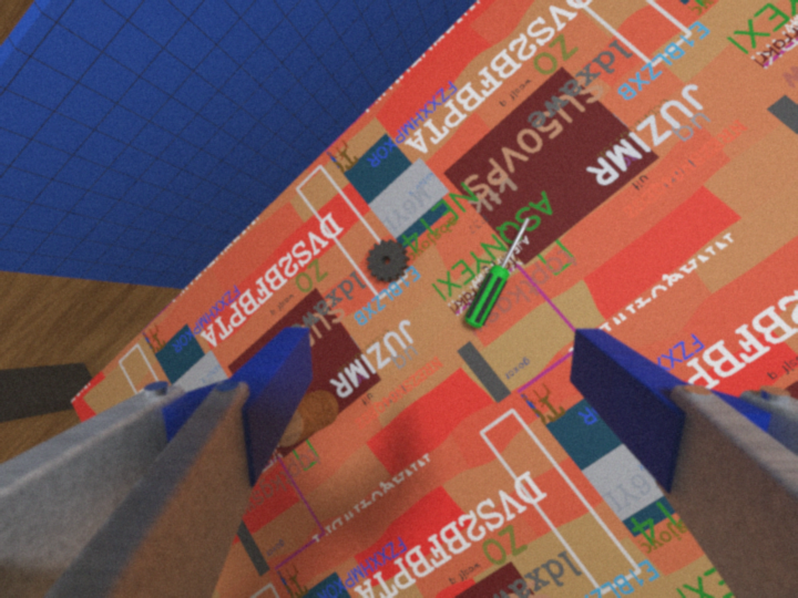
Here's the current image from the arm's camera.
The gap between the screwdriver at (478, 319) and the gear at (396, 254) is 80mm.
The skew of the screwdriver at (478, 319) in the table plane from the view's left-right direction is 62 deg.
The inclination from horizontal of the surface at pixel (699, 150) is 0 deg.
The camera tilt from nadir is 17 deg.
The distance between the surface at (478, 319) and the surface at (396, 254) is 113mm.
